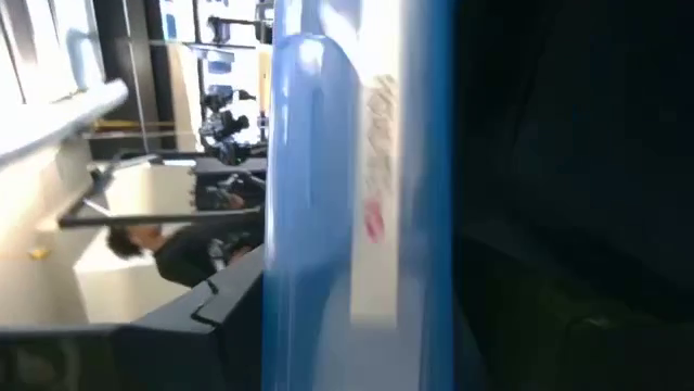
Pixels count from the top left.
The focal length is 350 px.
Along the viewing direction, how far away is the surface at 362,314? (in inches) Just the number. 2.9
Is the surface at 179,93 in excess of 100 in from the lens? Yes.
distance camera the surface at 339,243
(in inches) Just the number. 3.0
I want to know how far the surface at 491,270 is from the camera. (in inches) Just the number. 3.2
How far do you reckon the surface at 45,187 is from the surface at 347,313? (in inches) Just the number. 145.6
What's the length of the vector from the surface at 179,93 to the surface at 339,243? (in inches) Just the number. 156.9
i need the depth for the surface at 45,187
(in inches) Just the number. 111.9
